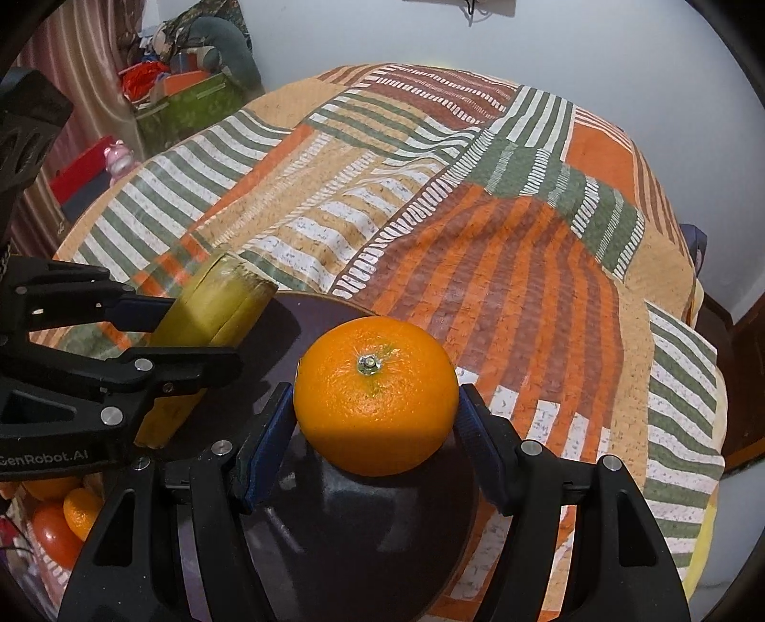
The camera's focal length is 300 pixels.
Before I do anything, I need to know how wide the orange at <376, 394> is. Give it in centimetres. 5.9
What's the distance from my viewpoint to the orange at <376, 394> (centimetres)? 9.2
